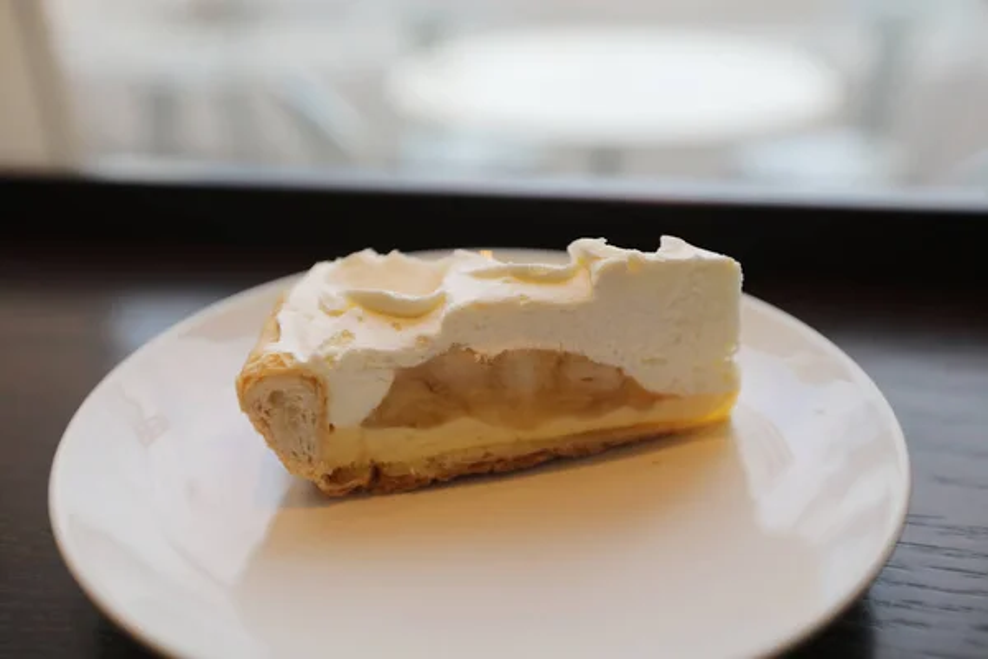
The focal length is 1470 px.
what is distance between the golden pastry crust located at [310, 429] and the whipped cream layer located at [516, 313]
~5.3 cm
Report the depth value at the spot at [705, 453].
It's 34.2 cm away.
Please determine how far apart the dessert on plate located at [489, 361] and the spot at [745, 498] are.
6.6 cm or so.
Estimate the distance from the camera to the spot at [745, 498].
32.4 cm from the camera.
